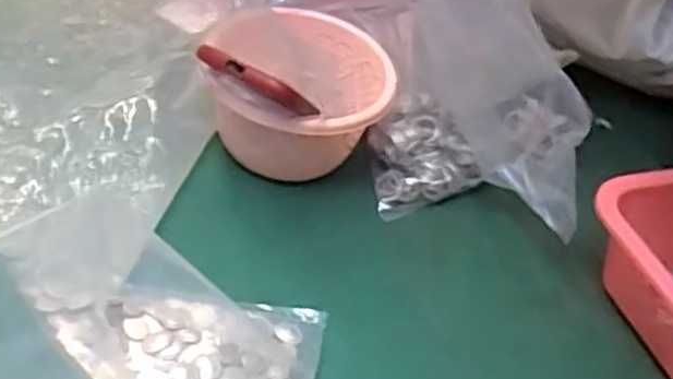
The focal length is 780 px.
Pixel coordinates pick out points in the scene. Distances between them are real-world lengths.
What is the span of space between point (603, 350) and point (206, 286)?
27.4cm

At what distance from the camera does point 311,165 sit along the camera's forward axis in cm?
61.9

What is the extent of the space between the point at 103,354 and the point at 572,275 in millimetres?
347

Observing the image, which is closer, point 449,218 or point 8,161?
point 8,161

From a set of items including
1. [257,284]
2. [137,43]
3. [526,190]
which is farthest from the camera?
[137,43]

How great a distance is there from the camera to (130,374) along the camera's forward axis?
0.472 meters

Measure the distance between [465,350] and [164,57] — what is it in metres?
0.352

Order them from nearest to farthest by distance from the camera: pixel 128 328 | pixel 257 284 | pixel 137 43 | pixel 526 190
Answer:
pixel 128 328 → pixel 257 284 → pixel 526 190 → pixel 137 43

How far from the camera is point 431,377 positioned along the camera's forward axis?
0.532 meters

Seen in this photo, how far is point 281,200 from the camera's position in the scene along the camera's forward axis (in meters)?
0.616

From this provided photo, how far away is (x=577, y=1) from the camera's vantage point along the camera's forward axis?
763 mm

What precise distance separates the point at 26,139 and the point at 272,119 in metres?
0.209

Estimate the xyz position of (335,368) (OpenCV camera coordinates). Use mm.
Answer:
(-2, 114, 518)

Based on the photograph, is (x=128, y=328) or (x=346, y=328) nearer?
(x=128, y=328)

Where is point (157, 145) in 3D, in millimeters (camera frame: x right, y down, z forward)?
(-141, -34, 603)

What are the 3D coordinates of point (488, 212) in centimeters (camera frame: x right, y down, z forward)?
(11.9, 1.7, 65.7)

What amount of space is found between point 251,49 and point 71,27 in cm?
22.4

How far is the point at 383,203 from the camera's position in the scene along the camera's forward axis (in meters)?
0.626

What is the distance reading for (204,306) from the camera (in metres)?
0.512

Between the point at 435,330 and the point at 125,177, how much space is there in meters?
0.248

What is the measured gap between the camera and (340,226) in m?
0.607

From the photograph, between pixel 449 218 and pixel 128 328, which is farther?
pixel 449 218

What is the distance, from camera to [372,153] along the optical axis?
651 millimetres
